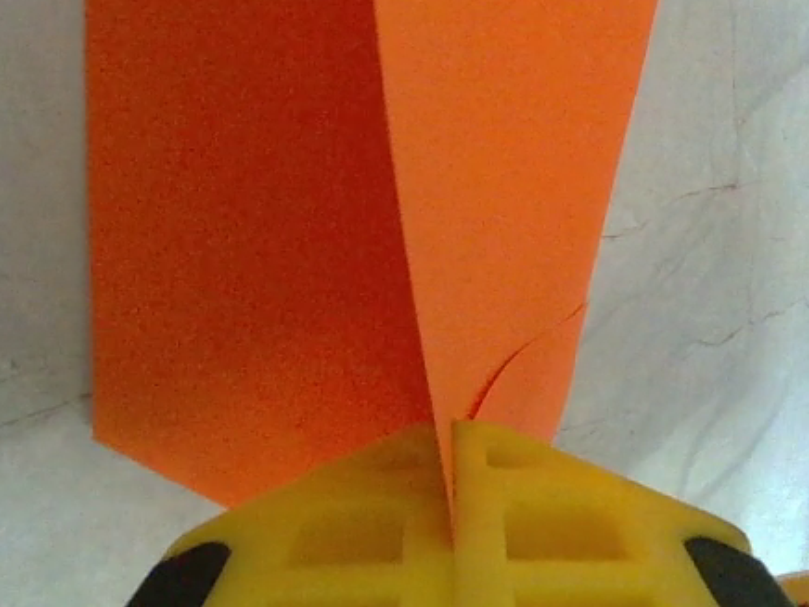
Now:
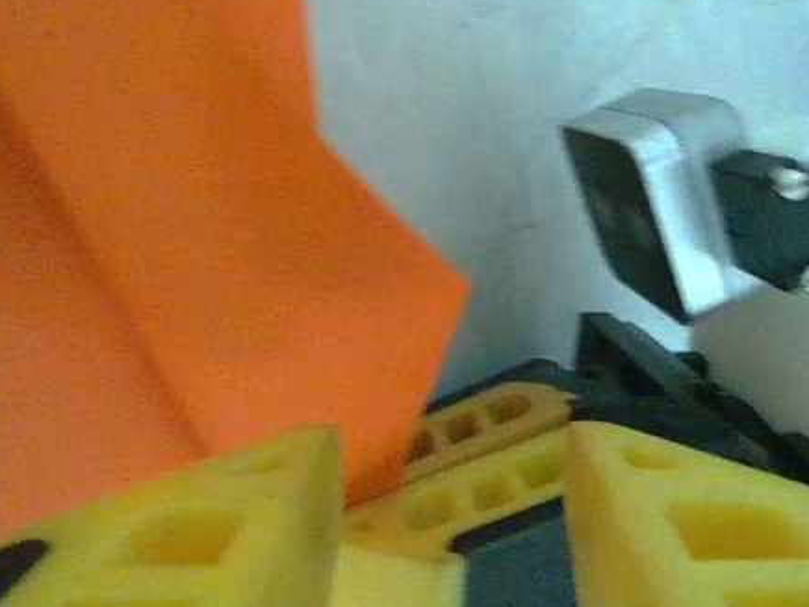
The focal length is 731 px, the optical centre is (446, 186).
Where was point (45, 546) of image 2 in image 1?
on the gripper
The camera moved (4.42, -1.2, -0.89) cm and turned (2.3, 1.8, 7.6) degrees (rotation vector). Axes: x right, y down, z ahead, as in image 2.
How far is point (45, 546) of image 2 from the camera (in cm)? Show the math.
Match in image 1: it moves with the camera, so can't triangulate
Depth by eye ~ 6.3 cm
